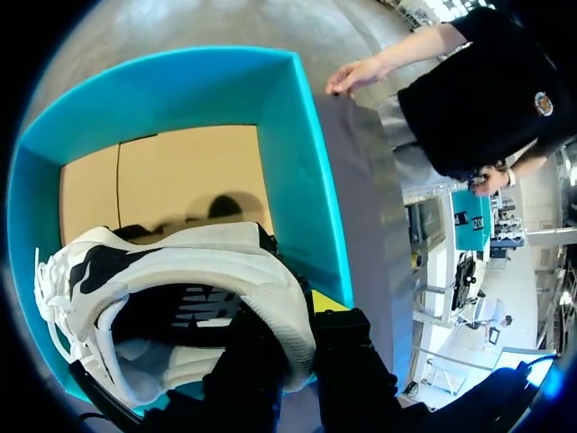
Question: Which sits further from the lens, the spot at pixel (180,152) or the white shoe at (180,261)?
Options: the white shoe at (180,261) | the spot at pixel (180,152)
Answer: the spot at pixel (180,152)

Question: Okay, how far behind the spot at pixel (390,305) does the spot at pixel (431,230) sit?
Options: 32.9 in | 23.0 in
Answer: 23.0 in

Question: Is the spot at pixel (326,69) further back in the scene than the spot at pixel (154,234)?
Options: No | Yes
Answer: Yes

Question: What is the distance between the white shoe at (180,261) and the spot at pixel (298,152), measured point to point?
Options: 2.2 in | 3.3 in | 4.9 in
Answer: 4.9 in

